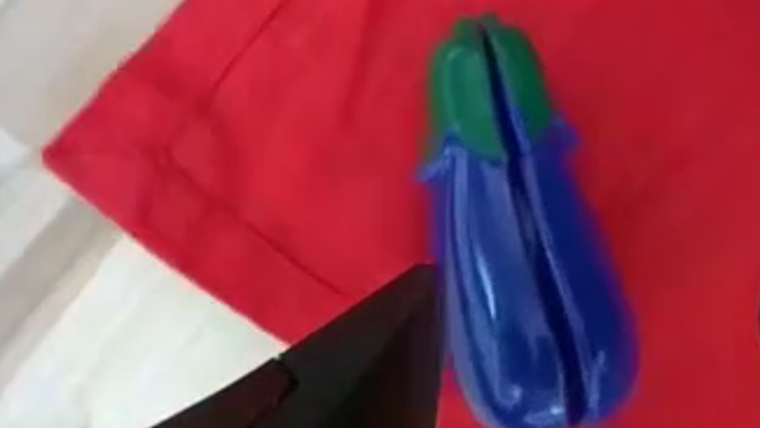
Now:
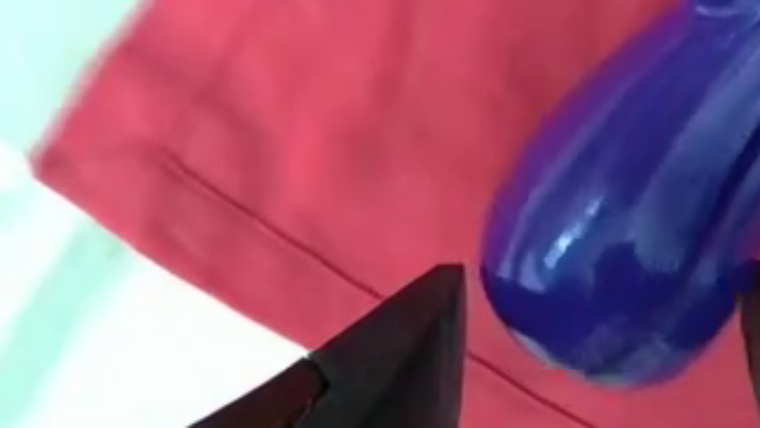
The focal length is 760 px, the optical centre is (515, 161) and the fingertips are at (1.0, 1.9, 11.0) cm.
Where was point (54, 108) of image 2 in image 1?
[73, 110]
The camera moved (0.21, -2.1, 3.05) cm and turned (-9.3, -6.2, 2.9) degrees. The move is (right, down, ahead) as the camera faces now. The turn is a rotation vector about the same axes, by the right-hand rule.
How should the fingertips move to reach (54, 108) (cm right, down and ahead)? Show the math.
In image 1: (73, 110)
Lens distortion: small
Without the rotation = (73, 110) rotated by (9.3, 6.2, -2.9) degrees = (164, 10)
Parallax in x = 164 - 54 = 110 px
Pixels from centre = 164 - 515 = -351 px
Depth = (focal length * move right - pixels from centre * move ahead) / parallax = (760 * 0.21 - (-351) * 3.05) / 110 = (159.6 - (-1070.55)) / 110 = 1230.15 / 110 = 11.2 cm
Right of the camera = (x - centre x) * depth / focal length = (54 - 515) * 11.2 / 760 = -6.8 cm
Down from the camera = (y - centre y) * depth / focal length = (108 - 161) * 11.2 / 760 = -0.8 cm
From the fingertips = (right, down, depth) - fingertips = (-6.8, -0.8, 11.2) - (1.0, 1.9, 11.0) = (-7.8, -2.7, 0.2) cm
Between the fingers? no
